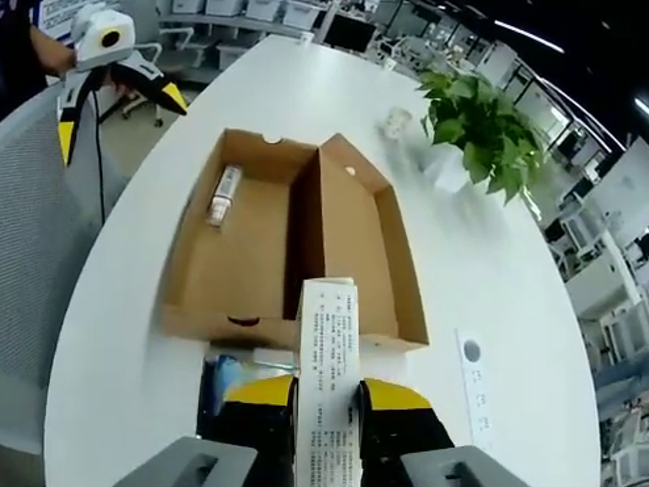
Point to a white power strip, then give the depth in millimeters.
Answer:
(474,380), 360 millimeters

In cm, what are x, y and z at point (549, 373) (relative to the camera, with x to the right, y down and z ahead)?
(51.0, 29.3, 42.1)

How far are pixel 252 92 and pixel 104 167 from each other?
480 millimetres

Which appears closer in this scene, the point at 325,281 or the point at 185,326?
the point at 325,281

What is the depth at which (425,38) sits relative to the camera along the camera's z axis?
471.4 cm

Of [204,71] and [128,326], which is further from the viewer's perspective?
[204,71]

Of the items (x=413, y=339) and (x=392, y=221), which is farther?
(x=392, y=221)

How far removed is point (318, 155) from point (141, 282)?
0.307m

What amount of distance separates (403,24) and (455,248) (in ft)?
21.096

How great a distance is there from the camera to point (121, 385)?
0.689 ft

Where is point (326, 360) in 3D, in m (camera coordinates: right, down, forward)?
(0.001, 0.050, 0.112)

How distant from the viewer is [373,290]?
366 mm

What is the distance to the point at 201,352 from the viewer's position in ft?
0.888

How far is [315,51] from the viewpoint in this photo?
1.171m

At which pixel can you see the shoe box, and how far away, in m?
(290,247), 0.394 m

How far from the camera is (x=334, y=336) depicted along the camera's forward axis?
0.119 metres

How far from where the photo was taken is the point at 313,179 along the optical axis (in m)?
0.400

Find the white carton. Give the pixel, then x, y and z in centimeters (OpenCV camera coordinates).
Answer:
(327, 391), at (0.1, 6.2, 10.4)

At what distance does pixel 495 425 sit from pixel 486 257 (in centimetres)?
37.6

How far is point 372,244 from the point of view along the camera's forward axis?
41.5cm
